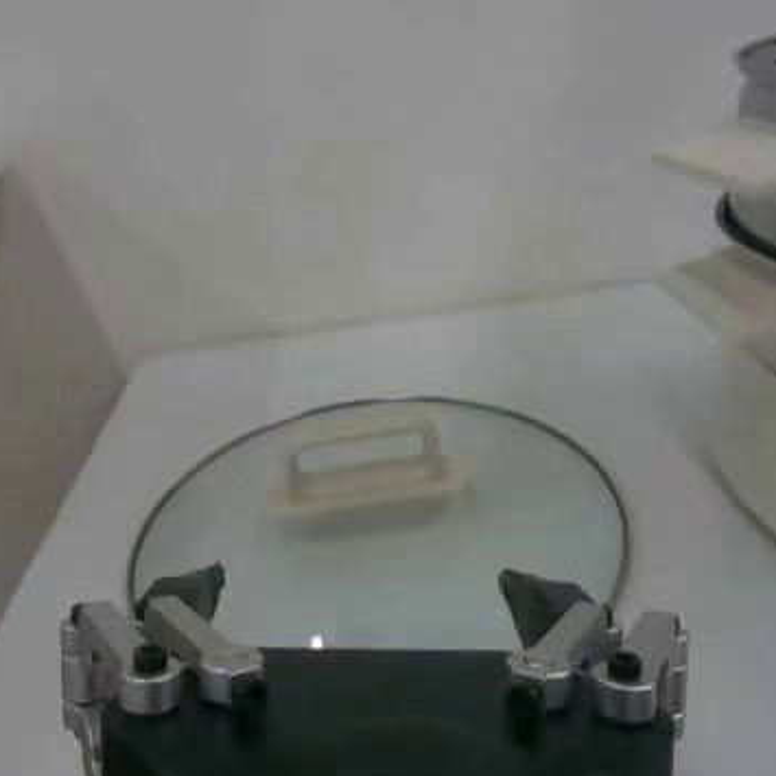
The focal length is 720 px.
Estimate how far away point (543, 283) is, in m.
0.667
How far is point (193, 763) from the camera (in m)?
0.127
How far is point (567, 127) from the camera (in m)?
0.603
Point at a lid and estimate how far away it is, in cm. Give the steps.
Location: (363, 512)
Opposite edges: (147, 523), (624, 523)
Size in pixels = 624 - 147 = 477 px
Real size ≈ 27.9 cm
Depth = focal length * real size / size in pixels = 720 * 27.9 / 477 = 42.1 cm
